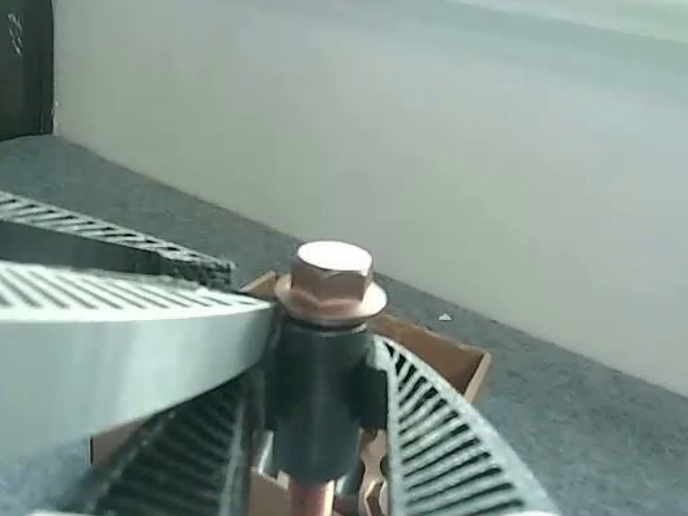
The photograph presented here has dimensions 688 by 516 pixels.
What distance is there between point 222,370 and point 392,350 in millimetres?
38

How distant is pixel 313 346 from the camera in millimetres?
110

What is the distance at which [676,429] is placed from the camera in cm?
39.7

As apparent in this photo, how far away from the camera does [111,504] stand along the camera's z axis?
78 millimetres

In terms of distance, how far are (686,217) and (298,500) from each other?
366mm

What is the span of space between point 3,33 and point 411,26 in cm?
46.9

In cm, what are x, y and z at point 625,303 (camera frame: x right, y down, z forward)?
(20.7, 3.3, 43.1)

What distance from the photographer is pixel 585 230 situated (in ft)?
1.410

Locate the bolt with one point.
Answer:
(330, 280)

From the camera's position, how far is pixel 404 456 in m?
0.089

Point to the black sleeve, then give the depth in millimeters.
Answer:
[316,400], 114 millimeters

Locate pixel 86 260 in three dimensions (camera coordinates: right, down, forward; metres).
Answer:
(-0.049, 0.000, 0.114)

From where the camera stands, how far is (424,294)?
0.517 m

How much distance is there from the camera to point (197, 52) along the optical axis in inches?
22.70

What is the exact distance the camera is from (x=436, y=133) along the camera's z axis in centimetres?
46.9

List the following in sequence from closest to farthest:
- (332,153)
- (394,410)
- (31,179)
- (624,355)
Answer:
(394,410)
(624,355)
(332,153)
(31,179)

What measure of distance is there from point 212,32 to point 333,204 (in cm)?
20.3

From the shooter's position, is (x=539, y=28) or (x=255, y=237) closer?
(x=539, y=28)

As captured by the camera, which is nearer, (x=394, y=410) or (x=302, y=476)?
(x=394, y=410)
